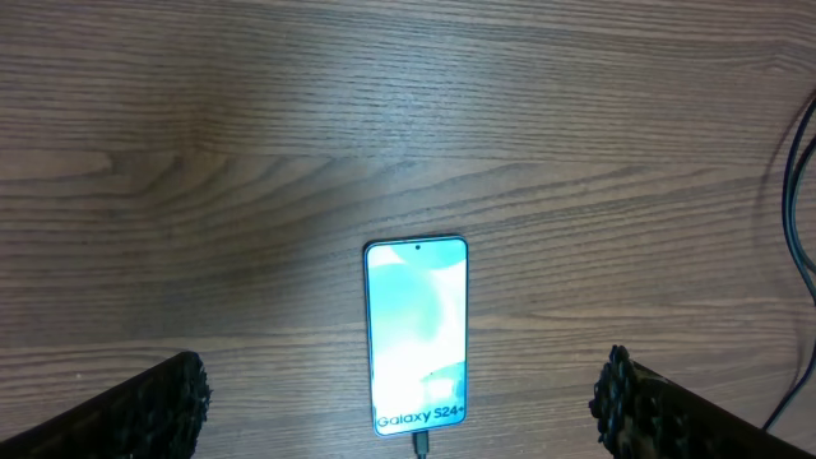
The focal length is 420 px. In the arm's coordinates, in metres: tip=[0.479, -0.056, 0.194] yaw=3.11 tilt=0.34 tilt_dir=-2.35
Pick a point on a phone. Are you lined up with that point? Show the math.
Phone: at (415, 267)
Going straight down, the gripper lands at: (341, 219)
Gap right in the image ≈ 0.050 m
Gap up in the image ≈ -0.034 m
Image right, in the arm's axes = (cos(yaw), sin(yaw)) = (cos(3.11), sin(3.11)) = (-1.000, 0.032)
Image up, in the arm's axes = (-sin(yaw), cos(yaw)) = (-0.032, -1.000)
Move = gap right × image right + gap up × image up = 0.050 × (-1.000, 0.032) + (-0.034) × (-0.032, -1.000) = (-0.049, 0.036) m
Goal = tip + move = (0.479, -0.056) + (-0.049, 0.036) = (0.430, -0.020) m
Length of the move = √((-0.049)² + 0.036²) = 0.061 m
Lined up (within 0.02 m)? 0.061 ≥ 0.02, so no
